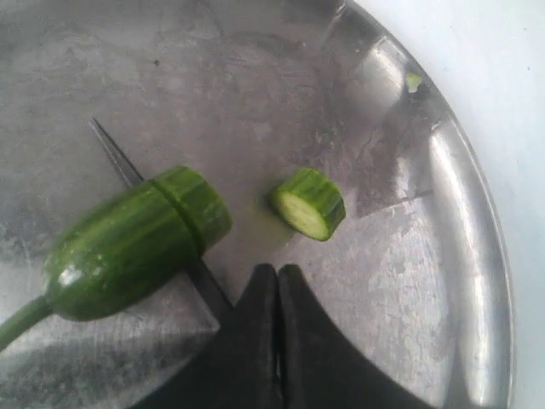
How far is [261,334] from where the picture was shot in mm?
81

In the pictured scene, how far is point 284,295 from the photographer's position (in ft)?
0.318

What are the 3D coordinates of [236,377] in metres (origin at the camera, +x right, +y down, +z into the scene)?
(-0.005, 0.030, 0.067)

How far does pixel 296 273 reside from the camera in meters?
0.109

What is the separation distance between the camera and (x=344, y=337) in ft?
0.265

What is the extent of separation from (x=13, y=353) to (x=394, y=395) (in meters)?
0.101

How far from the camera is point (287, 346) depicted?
0.260 ft

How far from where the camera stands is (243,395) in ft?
0.201

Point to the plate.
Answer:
[463,213]

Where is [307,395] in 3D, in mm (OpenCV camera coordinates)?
(5, 30, 61)

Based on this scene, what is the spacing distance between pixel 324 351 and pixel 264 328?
0.014 metres

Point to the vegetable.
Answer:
[129, 252]

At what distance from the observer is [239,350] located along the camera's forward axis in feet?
0.248

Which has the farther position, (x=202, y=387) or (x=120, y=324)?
(x=120, y=324)

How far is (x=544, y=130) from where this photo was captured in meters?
0.238

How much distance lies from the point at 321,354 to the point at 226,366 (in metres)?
0.017

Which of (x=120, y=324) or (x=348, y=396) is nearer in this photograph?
(x=348, y=396)
